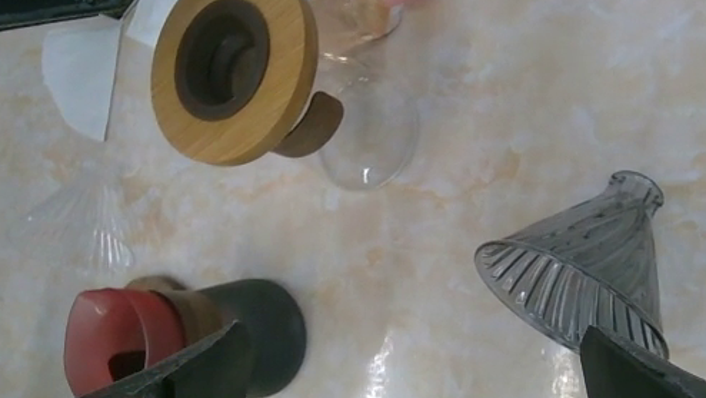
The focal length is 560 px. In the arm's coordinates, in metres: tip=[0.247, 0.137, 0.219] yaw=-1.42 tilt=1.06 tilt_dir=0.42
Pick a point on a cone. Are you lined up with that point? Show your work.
Cone: pixel (590, 277)
Going straight down, the gripper lands at: (563, 334)
Gap right in the image: about 0.029 m
Gap up in the image: about 0.026 m
Image right, in the arm's axes = (cos(yaw), sin(yaw)) = (cos(-1.42), sin(-1.42)) = (0.150, -0.989)
Image up, in the arm's axes = (-sin(yaw), cos(yaw)) = (0.989, 0.150)
Move = gap right * image right + gap up * image up = 0.029 * (0.150, -0.989) + 0.026 * (0.989, 0.150) = (0.030, -0.025) m
New position = tip + move = (0.247, 0.137) + (0.030, -0.025) = (0.277, 0.112) m
Length of the move = sqrt(0.030^2 + (-0.025)^2) = 0.039 m
Lined up (within 0.02 m)? 0.039 >= 0.02, so no
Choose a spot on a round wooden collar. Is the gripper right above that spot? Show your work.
Round wooden collar: pixel (237, 45)
Going straight down, the gripper lands at: (563, 334)
Gap right in the image: about -0.133 m
Gap up in the image: about 0.144 m
Image right, in the arm's axes = (cos(yaw), sin(yaw)) = (cos(-1.42), sin(-1.42)) = (0.150, -0.989)
Image up, in the arm's axes = (-sin(yaw), cos(yaw)) = (0.989, 0.150)
Move = gap right * image right + gap up * image up = -0.133 * (0.150, -0.989) + 0.144 * (0.989, 0.150) = (0.122, 0.153) m
New position = tip + move = (0.247, 0.137) + (0.122, 0.153) = (0.369, 0.290) m
Length of the move = sqrt(0.122^2 + 0.153^2) = 0.196 m
Lined up (within 0.02 m)? 0.196 >= 0.02, so no
